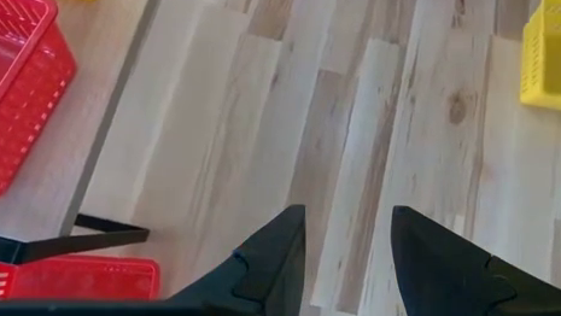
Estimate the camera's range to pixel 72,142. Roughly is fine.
roughly 240 mm
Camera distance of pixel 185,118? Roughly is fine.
roughly 397 mm
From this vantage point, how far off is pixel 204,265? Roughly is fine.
roughly 369 mm
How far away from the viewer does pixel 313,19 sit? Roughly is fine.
roughly 421 mm
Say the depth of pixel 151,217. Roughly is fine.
roughly 378 mm
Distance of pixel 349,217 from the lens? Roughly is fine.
roughly 376 mm
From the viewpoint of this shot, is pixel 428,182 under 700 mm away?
yes
